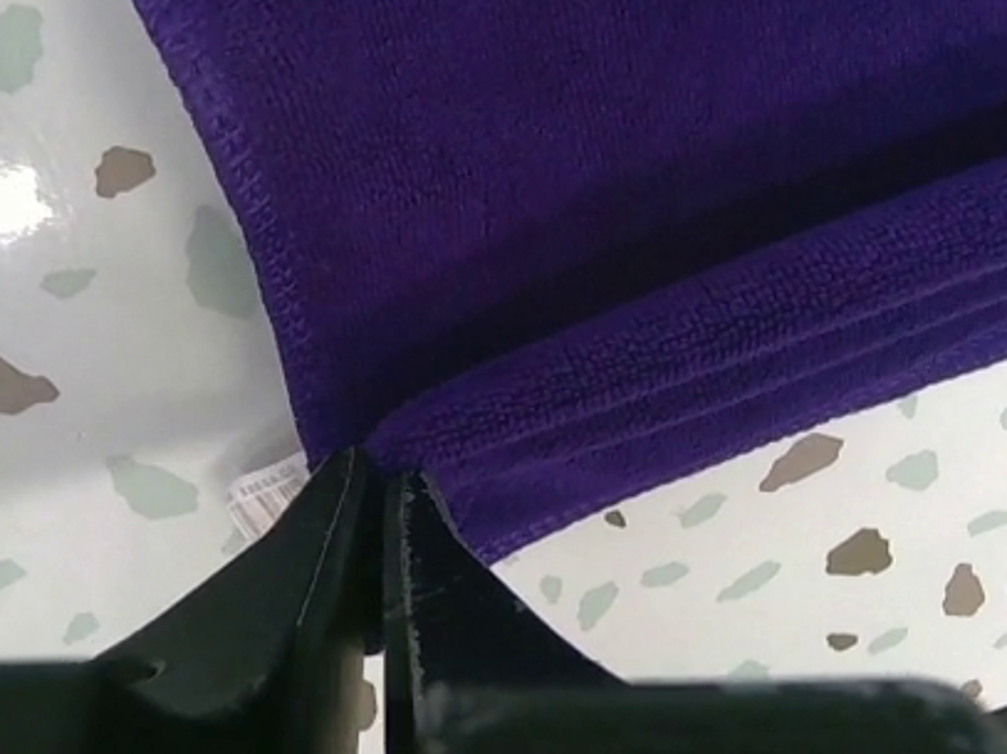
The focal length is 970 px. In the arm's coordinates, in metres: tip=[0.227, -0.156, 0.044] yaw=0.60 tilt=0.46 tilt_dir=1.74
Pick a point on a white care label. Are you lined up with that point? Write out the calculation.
White care label: pixel (261, 495)
Going straight down, the gripper lands at: (355, 402)
Error right in the image ≈ -0.017 m
Error up in the image ≈ -0.026 m
Image right, in the arm's axes = (cos(yaw), sin(yaw)) = (cos(0.60), sin(0.60)) = (0.825, 0.565)
Image up, in the arm's axes = (-sin(yaw), cos(yaw)) = (-0.565, 0.825)
Move = error right × image right + error up × image up = -0.017 × (0.825, 0.565) + (-0.026) × (-0.565, 0.825) = (0.001, -0.031) m
New position = tip + move = (0.227, -0.156) + (0.001, -0.031) = (0.228, -0.187) m
Distance to move = √(0.001² + (-0.031)²) = 0.031 m
Lined up (within 0.02 m)? 0.031 ≥ 0.02, so no
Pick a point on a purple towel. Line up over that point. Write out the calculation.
Purple towel: pixel (679, 82)
Going straight down, the gripper lands at: (355, 402)
Error right in the image ≈ 0.057 m
Error up in the image ≈ 0.052 m
Image right, in the arm's axes = (cos(yaw), sin(yaw)) = (cos(0.60), sin(0.60)) = (0.825, 0.565)
Image up, in the arm's axes = (-sin(yaw), cos(yaw)) = (-0.565, 0.825)
Move = error right × image right + error up × image up = 0.057 × (0.825, 0.565) + 0.052 × (-0.565, 0.825) = (0.018, 0.075) m
New position = tip + move = (0.227, -0.156) + (0.018, 0.075) = (0.245, -0.081) m
Distance to move = √(0.018² + 0.075²) = 0.077 m
Lined up already (within 0.02 m)? 0.077 ≥ 0.02, so no
